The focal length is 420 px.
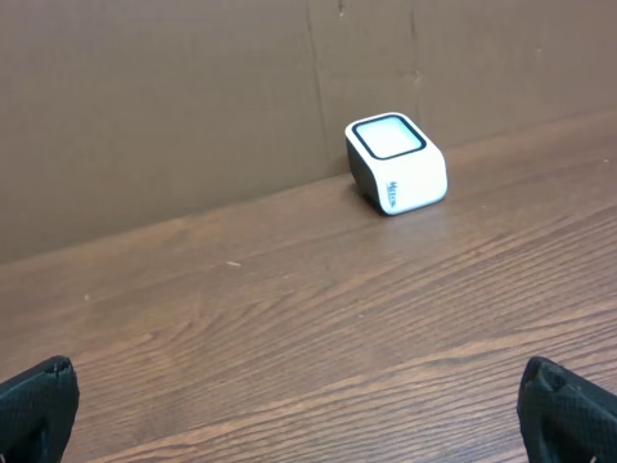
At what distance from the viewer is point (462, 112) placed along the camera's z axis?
0.65 m

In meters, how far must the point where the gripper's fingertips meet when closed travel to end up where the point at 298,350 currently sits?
0.26

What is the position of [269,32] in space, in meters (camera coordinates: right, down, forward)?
(-0.052, -0.263, 0.549)

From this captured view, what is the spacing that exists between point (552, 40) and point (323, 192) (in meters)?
0.41

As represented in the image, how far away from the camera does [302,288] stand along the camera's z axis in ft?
1.36

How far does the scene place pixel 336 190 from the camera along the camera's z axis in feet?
1.98

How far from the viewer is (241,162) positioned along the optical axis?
62.1 cm

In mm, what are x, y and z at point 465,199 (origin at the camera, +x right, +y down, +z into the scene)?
(191, -38, 516)

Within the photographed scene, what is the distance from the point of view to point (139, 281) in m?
0.48

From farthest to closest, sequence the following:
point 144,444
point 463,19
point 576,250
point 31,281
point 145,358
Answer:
point 463,19
point 31,281
point 576,250
point 145,358
point 144,444

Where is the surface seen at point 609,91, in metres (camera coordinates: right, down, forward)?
(0.486, -0.225, 0.687)

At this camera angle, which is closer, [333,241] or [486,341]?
[486,341]

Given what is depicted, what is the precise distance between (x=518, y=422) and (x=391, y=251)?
0.700ft

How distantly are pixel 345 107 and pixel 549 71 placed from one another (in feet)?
1.07

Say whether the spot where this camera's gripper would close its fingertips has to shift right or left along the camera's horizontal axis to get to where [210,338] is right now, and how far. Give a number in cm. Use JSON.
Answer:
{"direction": "left", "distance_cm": 8.5}

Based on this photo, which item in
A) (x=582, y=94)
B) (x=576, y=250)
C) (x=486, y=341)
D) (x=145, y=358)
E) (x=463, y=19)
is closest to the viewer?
(x=486, y=341)

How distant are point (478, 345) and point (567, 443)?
26.4 centimetres

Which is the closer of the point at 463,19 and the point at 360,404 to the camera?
the point at 360,404

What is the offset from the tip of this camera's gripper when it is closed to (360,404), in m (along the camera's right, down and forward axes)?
(0.040, 0.086, 0.195)

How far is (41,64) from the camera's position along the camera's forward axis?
0.51m

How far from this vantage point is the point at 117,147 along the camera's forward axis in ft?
1.90

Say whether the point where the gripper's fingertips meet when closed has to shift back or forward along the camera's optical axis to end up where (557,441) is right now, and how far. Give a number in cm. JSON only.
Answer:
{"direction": "back", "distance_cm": 1.8}

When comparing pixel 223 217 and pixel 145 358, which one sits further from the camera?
pixel 223 217

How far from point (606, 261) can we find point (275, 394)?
310 millimetres

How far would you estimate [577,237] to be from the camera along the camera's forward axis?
0.41m

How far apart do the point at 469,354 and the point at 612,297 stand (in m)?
0.13

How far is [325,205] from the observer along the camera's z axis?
0.57 metres
